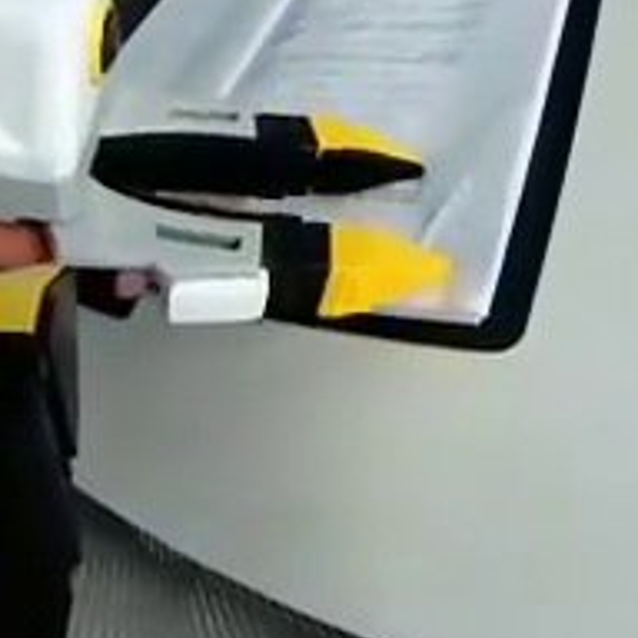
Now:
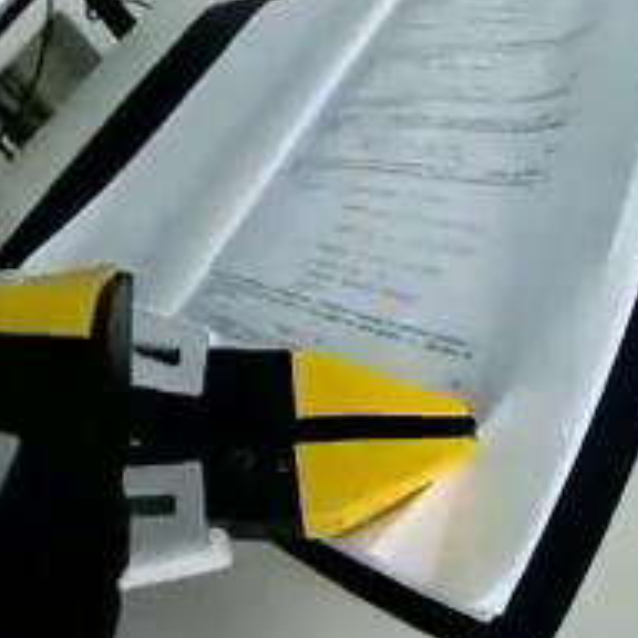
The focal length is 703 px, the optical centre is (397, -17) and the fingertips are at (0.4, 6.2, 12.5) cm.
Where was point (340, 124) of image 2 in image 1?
[293, 34]
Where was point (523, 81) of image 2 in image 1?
out of view
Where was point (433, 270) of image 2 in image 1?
[385, 117]
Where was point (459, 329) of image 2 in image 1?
[412, 152]
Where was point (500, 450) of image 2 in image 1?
[457, 220]
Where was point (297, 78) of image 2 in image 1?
[243, 10]
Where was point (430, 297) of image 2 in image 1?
[386, 132]
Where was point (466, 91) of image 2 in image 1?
[398, 4]
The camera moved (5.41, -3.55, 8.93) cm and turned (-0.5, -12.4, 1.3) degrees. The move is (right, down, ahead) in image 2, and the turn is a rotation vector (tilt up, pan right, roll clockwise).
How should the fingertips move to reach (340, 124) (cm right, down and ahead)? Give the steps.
In image 1: (293, 34)
Lens distortion: small
Corrected for the turn = (293, 34) rotated by (0.5, 12.4, -1.3) degrees = (447, 28)
Parallax in x = 447 - 340 = 107 px
Pixels from centre = 447 - 397 = 50 px
Depth = (focal length · move right - pixels from centre · move ahead) / parallax = (703 · 5.41 - 50 · 8.93) / 107 = (3803.23 - 446.5) / 107 = 3356.73 / 107 = 31.4 cm
Right of the camera = (x - centre x) · depth / focal length = (340 - 397) · 31.4 / 703 = -2.5 cm
Down from the camera = (y - centre y) · depth / focal length = (124 - (-17)) · 31.4 / 703 = 6.3 cm
Offset = (right, down, depth) - fingertips = (-2.5, 6.3, 31.4) - (0.4, 6.2, 12.5) = (-2.9, 0.1, 18.9) cm
Is that point where the fingertips would close? no
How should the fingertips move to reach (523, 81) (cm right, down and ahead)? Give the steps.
In image 1: out of view, so can't triangulate
Depth by eye ≈ 27.0 cm
Right of the camera = (x - centre x) · depth / focal length = (523 - 397) · 27.0 / 703 = 4.8 cm
Down from the camera = (y - centre y) · depth / focal length = (81 - (-17)) · 27.0 / 703 = 3.8 cm
Offset = (right, down, depth) - fingertips = (4.8, 3.8, 27.0) - (0.4, 6.2, 12.5) = (4.4, -2.4, 14.5) cm
Is that point where the fingertips would close? no
